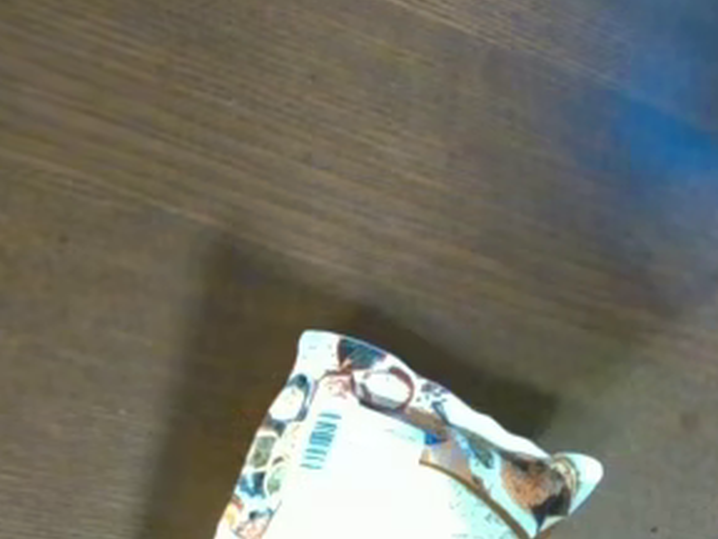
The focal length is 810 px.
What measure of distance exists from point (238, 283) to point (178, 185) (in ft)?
0.138

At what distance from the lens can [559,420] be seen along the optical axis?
0.352 metres

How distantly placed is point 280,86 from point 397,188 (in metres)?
0.060

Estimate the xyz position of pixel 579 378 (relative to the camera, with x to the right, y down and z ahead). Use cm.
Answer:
(9.5, 4.7, 35.4)

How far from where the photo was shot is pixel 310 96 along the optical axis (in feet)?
1.010

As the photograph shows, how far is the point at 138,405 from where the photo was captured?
0.293 metres

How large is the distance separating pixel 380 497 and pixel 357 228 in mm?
103

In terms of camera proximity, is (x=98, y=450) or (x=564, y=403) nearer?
(x=98, y=450)

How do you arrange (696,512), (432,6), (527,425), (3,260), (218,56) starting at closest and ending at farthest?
(3,260) → (218,56) → (432,6) → (527,425) → (696,512)

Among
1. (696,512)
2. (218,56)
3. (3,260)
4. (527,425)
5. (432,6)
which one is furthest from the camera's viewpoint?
(696,512)

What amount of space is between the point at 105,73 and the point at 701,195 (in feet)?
0.849

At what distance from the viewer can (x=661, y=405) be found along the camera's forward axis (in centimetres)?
36.9

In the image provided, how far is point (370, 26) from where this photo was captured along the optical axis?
0.314 meters

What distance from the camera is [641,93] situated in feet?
1.168

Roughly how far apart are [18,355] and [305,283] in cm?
10.7

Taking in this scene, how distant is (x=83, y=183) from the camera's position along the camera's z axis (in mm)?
282

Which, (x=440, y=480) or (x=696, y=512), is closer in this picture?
(x=440, y=480)

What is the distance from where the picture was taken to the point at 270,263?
30.6 centimetres

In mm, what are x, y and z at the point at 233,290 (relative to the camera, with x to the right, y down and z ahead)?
(-47, 8, 302)

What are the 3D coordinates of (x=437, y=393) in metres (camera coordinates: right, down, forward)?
(0.030, 0.047, 0.310)

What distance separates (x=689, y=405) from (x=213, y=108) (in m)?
0.250

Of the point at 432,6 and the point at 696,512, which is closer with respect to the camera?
the point at 432,6

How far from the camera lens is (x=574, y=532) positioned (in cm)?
35.9
